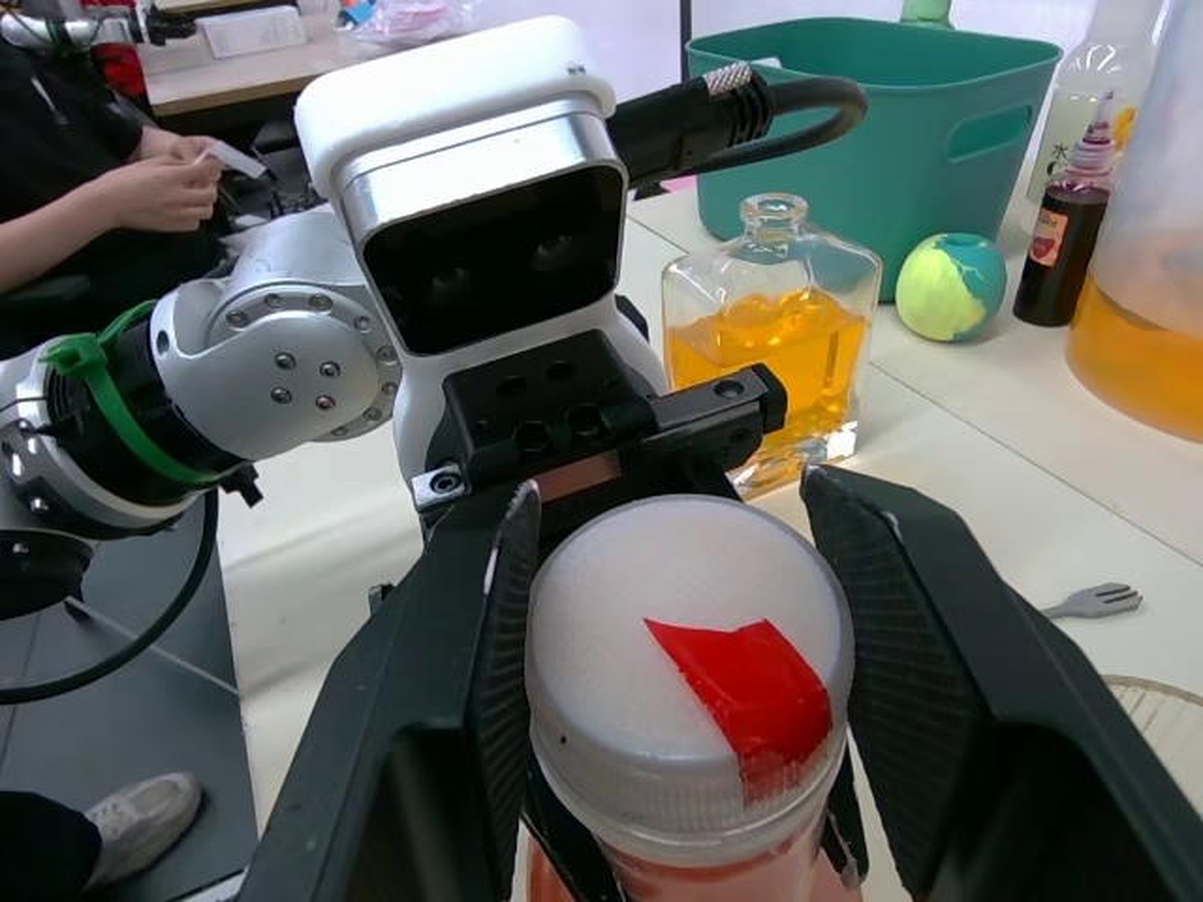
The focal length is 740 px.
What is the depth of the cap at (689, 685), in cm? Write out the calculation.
Actual span ≈ 4.2 cm
Endpoints: (689, 497), (689, 865)
Apparent span = 865 − 497 = 368 px
Distance = focal length × actual span ÷ apparent span = 740 × 4.2 ÷ 368 = 8.4 cm
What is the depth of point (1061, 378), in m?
0.444
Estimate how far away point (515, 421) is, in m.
0.133
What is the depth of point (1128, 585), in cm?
31.6
